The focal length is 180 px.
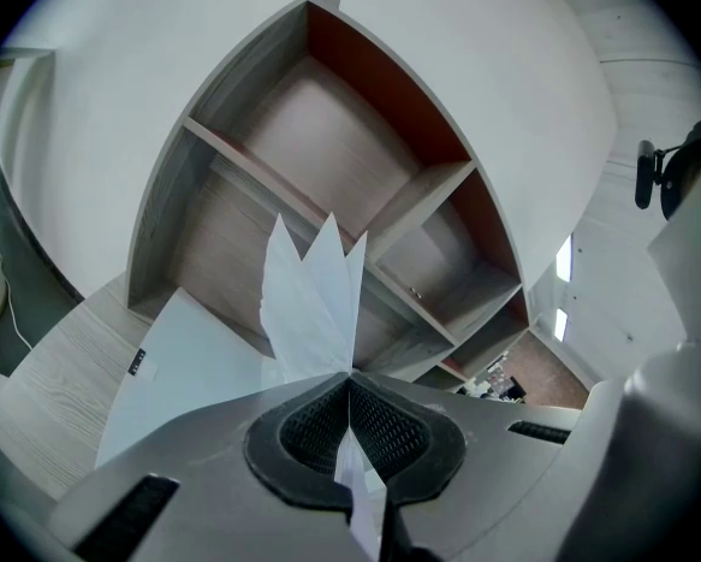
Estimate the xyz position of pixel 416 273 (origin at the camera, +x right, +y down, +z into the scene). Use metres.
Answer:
(0.160, -0.018, 0.427)

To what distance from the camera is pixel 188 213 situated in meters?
0.26

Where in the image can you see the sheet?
(309,295)

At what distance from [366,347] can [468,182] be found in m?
0.47

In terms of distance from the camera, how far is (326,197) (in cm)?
31.4

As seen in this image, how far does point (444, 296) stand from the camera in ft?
1.58

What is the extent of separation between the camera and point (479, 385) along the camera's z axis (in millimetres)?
1759

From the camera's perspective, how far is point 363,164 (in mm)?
297

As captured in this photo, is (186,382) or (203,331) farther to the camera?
(203,331)

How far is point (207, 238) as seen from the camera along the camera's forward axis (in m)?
0.30

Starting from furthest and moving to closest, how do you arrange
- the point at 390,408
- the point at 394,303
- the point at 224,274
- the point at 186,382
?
1. the point at 394,303
2. the point at 224,274
3. the point at 186,382
4. the point at 390,408

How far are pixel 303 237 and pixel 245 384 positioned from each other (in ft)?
1.01

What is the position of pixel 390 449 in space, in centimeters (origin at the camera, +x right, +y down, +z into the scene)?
(2.0, 8.0, 6.7)

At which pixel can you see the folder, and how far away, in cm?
[182, 382], 18.1 cm

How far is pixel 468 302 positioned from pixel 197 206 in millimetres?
633

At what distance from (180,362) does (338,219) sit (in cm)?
36.0

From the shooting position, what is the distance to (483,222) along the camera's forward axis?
30.5 cm

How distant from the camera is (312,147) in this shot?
0.879 ft

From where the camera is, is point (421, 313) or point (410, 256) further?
point (410, 256)
